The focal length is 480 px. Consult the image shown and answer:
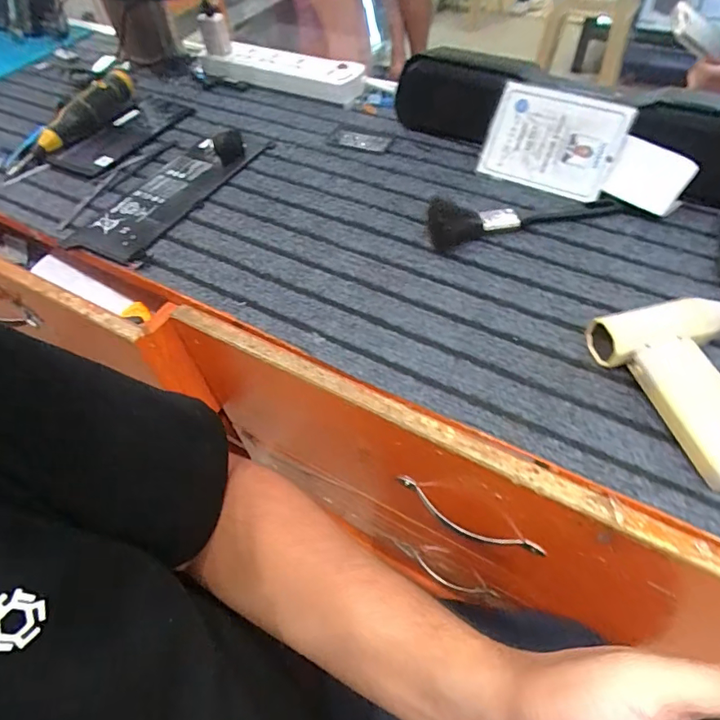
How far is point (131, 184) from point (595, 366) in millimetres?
550

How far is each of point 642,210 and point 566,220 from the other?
7.1cm

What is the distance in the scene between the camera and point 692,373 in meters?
0.34

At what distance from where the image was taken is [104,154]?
62.4cm

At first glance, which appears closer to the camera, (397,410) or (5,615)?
(5,615)

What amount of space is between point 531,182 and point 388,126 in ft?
0.70

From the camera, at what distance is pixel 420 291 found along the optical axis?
0.44 m

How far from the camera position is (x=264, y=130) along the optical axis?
2.091ft

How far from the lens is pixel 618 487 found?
1.061 ft

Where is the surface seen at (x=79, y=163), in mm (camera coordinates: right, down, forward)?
(-350, -245, 598)

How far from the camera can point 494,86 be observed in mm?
570

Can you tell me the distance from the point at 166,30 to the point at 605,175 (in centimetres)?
67.6

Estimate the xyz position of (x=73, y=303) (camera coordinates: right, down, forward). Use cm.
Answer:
(-27.8, -5.5, 46.4)

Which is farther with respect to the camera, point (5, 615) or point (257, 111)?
point (257, 111)

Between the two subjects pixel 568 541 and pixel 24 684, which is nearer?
pixel 24 684

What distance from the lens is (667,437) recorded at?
1.119 ft

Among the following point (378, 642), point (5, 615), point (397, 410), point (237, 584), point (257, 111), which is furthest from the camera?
point (257, 111)

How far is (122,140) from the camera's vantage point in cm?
63.7

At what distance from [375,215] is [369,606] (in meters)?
0.39

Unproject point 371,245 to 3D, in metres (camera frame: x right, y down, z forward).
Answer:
(0.012, -0.116, 0.485)

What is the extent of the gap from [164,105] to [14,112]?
24.2cm

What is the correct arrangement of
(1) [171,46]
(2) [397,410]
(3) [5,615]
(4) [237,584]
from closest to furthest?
(3) [5,615] < (4) [237,584] < (2) [397,410] < (1) [171,46]

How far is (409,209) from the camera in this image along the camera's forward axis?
513 millimetres
